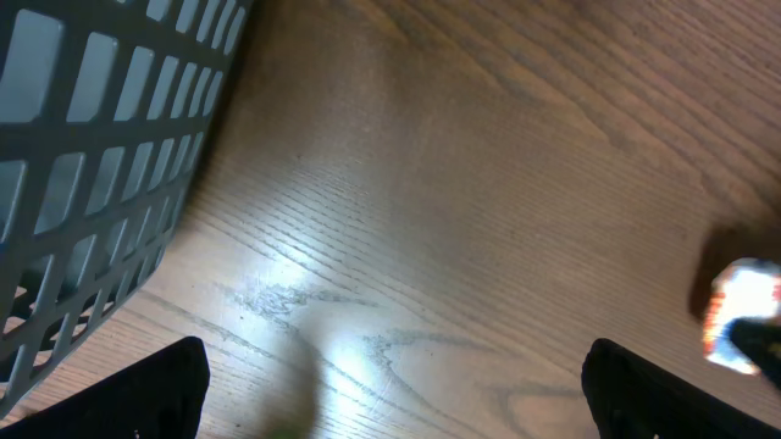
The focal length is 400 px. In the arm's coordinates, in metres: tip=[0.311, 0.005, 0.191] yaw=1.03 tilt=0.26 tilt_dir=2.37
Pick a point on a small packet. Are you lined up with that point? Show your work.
Small packet: at (747, 285)
Going straight down, the gripper lands at: (375, 211)
Offset right in the image ≈ 0.270 m
Offset up in the image ≈ -0.049 m
Image right, in the arm's axes = (cos(yaw), sin(yaw)) = (cos(1.03), sin(1.03)) = (0.515, 0.857)
Image up, in the arm's axes = (-sin(yaw), cos(yaw)) = (-0.857, 0.515)
Move = offset right × image right + offset up × image up = 0.270 × (0.515, 0.857) + (-0.049) × (-0.857, 0.515) = (0.181, 0.206) m
New position = tip + move = (0.311, 0.005) + (0.181, 0.206) = (0.492, 0.211) m
Length of the move = √(0.181² + 0.206²) = 0.274 m
Lined up (within 0.02 m)? 0.274 ≥ 0.02, so no
